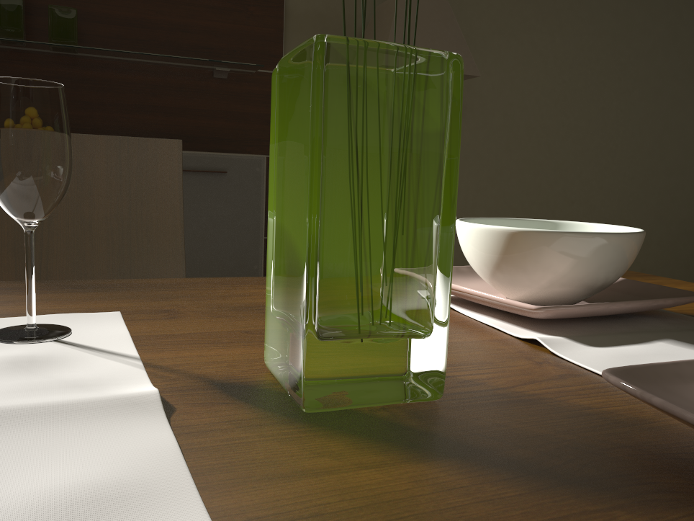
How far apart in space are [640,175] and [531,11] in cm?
127

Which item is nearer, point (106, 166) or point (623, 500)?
point (623, 500)

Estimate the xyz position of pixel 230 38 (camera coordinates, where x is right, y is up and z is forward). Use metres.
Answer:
(-0.55, 1.05, 3.01)

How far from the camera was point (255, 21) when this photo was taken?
3.04 meters

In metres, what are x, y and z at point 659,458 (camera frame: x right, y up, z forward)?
(0.19, -0.12, 0.39)

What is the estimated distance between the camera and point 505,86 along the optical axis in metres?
3.63

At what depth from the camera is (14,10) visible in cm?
249

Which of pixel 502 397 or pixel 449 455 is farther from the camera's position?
pixel 502 397

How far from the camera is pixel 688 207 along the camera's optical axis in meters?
4.26

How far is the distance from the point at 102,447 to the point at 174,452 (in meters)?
0.04

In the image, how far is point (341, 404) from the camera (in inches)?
17.4

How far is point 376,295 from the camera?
439 mm

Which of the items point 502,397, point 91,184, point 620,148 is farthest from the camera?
point 620,148

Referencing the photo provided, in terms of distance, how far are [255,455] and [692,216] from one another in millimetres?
4590

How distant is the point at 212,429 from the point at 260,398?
2.5 inches

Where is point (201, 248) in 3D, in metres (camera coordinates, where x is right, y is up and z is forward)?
(-0.63, 0.05, 2.75)

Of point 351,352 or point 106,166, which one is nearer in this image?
point 351,352

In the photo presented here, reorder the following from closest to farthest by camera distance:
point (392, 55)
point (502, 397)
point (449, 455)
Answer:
point (449, 455)
point (392, 55)
point (502, 397)

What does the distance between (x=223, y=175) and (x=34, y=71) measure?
3.04 feet

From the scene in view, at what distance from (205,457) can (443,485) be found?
0.13m

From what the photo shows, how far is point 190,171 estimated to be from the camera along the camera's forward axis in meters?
2.66

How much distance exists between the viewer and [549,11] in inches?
144

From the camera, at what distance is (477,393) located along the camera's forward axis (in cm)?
50
